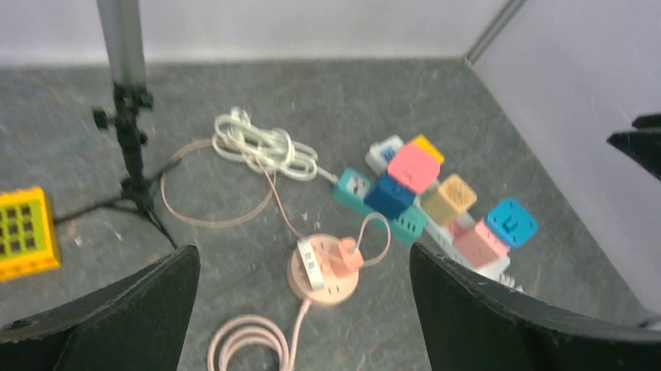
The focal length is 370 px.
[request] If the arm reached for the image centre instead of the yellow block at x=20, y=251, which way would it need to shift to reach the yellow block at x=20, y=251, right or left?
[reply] left
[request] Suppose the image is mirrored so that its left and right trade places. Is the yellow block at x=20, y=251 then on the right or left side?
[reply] right
